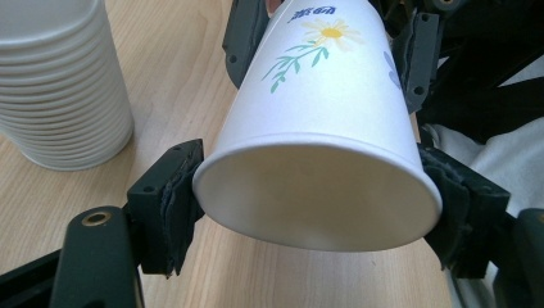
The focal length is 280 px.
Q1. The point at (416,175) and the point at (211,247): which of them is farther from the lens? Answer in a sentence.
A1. The point at (211,247) is further.

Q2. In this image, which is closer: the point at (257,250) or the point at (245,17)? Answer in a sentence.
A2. The point at (245,17) is the nearer one.

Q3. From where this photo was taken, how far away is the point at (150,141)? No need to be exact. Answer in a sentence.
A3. Its depth is about 21cm.

